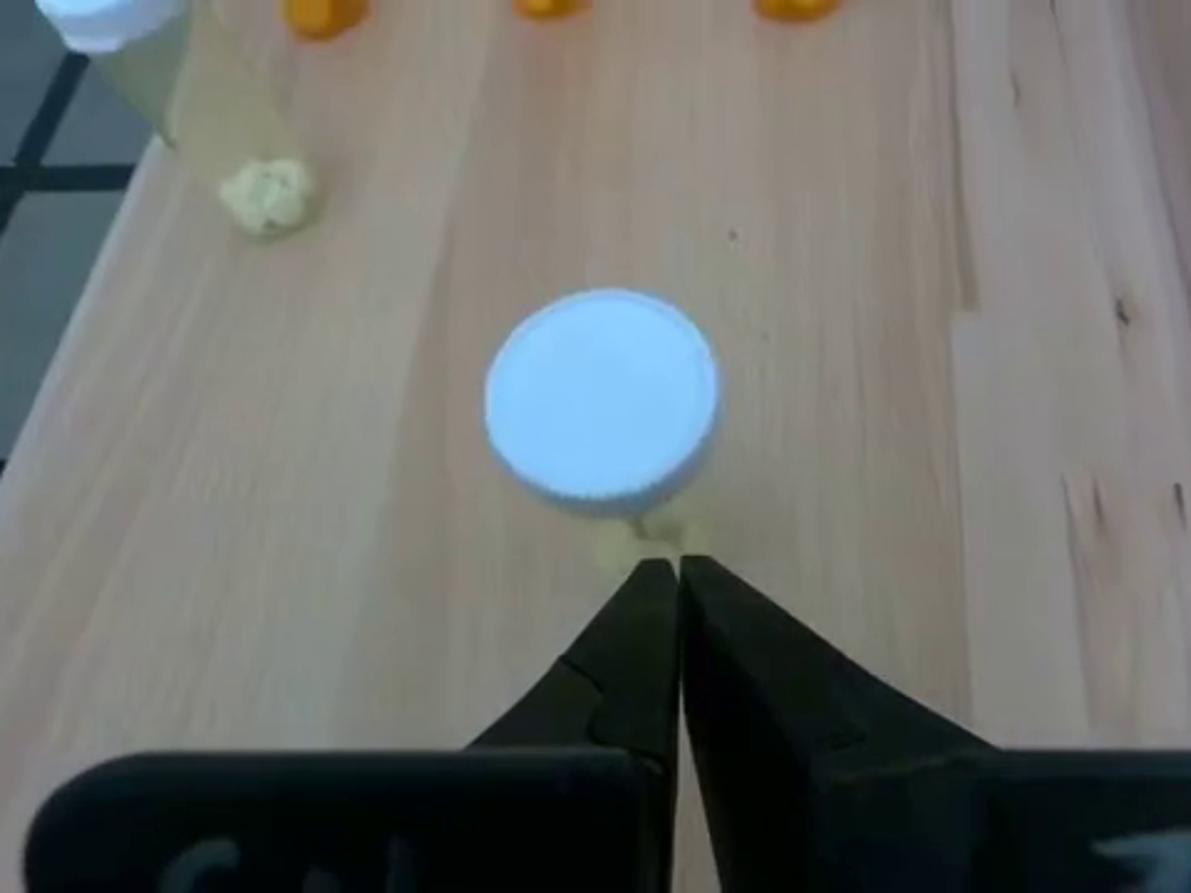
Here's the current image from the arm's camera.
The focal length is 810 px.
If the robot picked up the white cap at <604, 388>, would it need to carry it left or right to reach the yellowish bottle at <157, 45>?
Left

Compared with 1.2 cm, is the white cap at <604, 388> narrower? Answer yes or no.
No

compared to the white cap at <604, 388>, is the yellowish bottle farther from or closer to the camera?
Farther

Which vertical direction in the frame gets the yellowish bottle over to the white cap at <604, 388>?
Down

